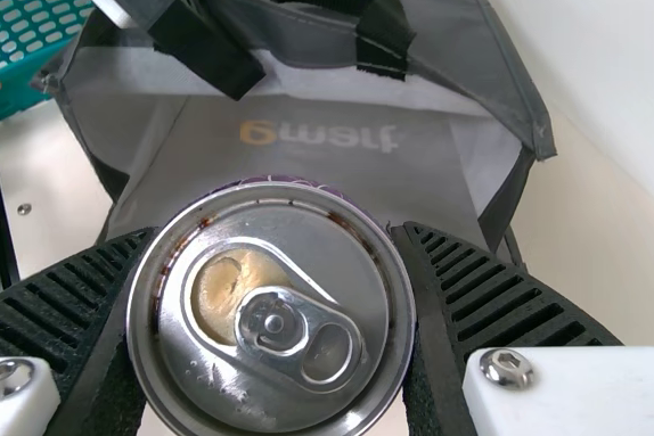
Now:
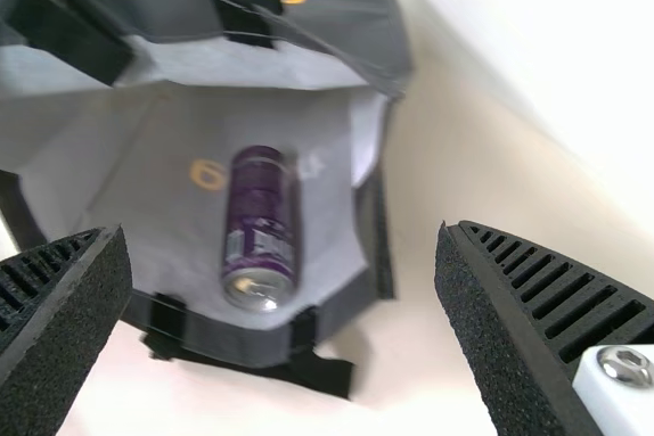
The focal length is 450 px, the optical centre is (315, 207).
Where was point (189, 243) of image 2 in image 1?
hidden
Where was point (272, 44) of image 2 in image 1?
[403, 78]
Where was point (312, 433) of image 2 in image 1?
hidden
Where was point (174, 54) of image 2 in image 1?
[302, 76]
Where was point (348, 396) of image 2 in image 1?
hidden
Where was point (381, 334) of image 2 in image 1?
hidden
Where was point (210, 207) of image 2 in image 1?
hidden
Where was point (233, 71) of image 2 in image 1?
[351, 94]
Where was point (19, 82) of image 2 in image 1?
[138, 82]
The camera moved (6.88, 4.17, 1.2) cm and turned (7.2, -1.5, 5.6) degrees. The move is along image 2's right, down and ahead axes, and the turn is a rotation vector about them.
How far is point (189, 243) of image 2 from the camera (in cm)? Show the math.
In image 1: hidden, so can't triangulate
Estimated depth ≈ 37.8 cm
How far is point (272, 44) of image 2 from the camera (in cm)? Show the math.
In image 1: (403, 78)
Lens distortion: small
With the camera's turn undone = (403, 78) rotated by (-7.2, 1.5, -5.6) degrees = (403, 129)
Disparity in x = 403 - 272 = 131 px
Pixels from centre = 403 - 315 = 88 px
Depth = (focal length × move right - pixels from centre × move ahead) / disparity = (450 × 6.88 - 88 × 1.2) / 131 = (3096 - 105.6) / 131 = 2990.4 / 131 = 22.8 cm
